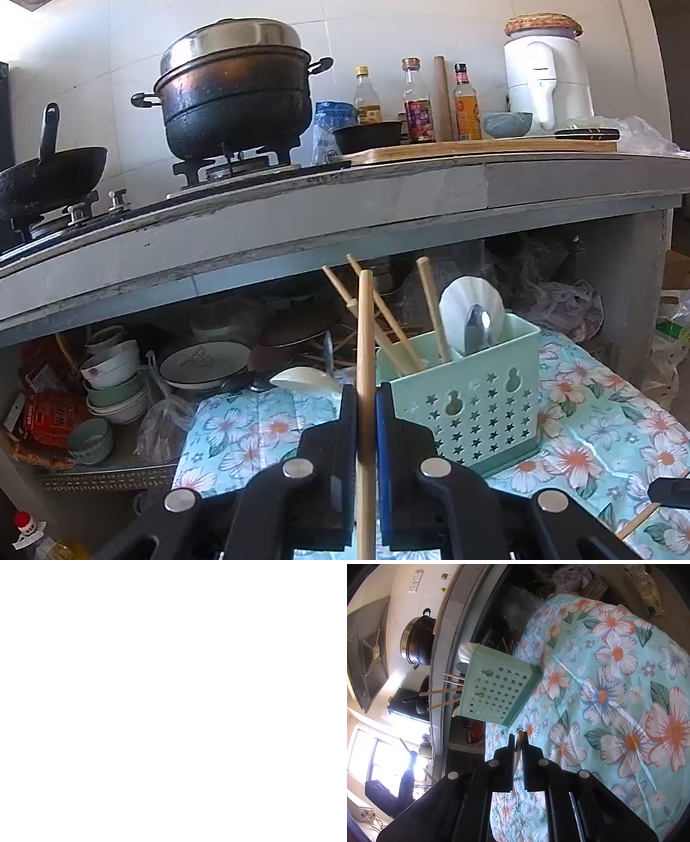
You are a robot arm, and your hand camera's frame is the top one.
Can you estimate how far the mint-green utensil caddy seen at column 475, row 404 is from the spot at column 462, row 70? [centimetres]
Just about 89.8 centimetres.
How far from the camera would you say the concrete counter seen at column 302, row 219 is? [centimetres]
That's 40.5 centimetres.
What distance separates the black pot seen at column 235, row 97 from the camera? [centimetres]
Its depth is about 50.7 centimetres.
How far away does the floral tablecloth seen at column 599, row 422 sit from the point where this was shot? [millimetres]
331 millimetres or so.
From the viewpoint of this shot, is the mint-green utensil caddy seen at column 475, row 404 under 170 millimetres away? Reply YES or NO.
NO
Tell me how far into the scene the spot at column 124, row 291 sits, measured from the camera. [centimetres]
I'd estimate 39.0 centimetres.
